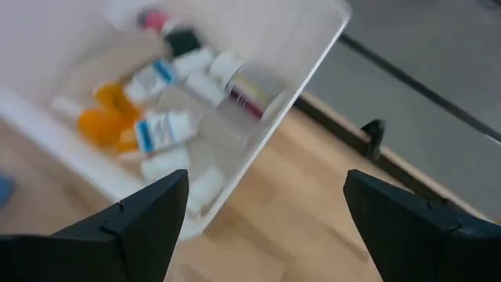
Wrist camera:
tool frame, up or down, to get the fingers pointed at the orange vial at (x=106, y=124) Down.
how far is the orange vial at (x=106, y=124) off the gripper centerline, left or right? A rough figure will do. Left by 0.23 m.
